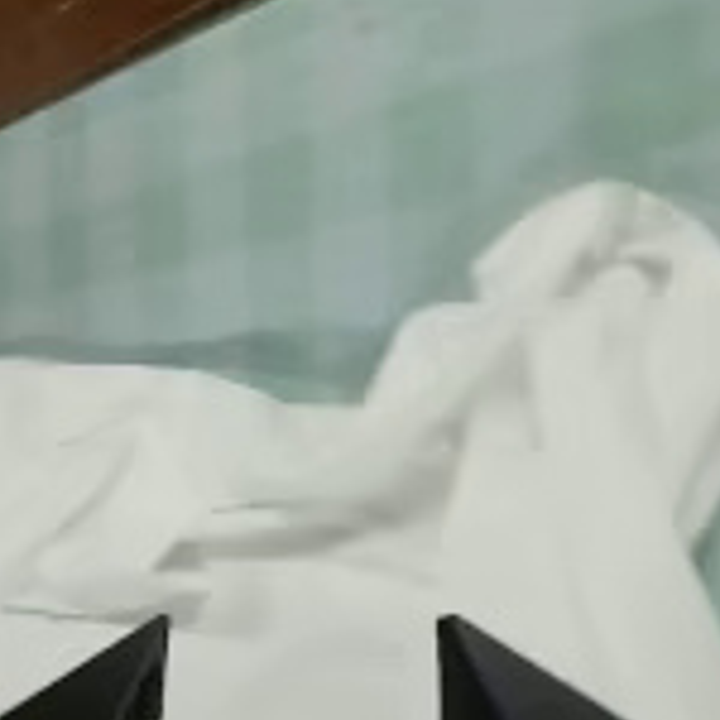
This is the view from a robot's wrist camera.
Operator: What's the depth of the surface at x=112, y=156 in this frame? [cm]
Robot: around 52.6 centimetres
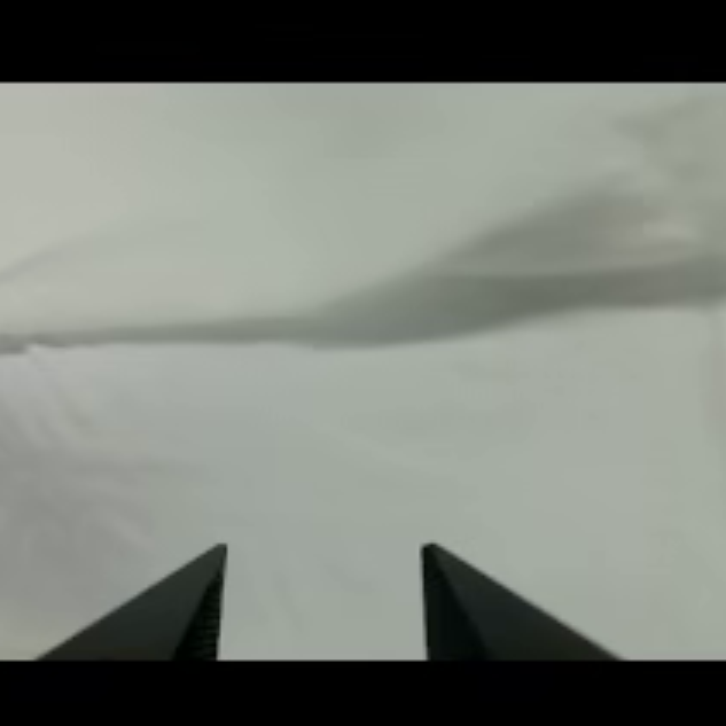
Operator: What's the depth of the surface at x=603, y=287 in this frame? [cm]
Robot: around 24.0 centimetres
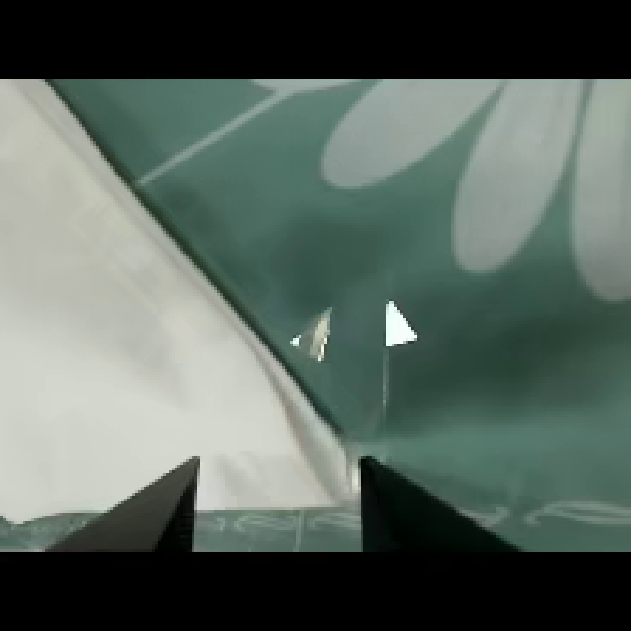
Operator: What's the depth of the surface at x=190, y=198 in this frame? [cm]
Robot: around 15.6 centimetres
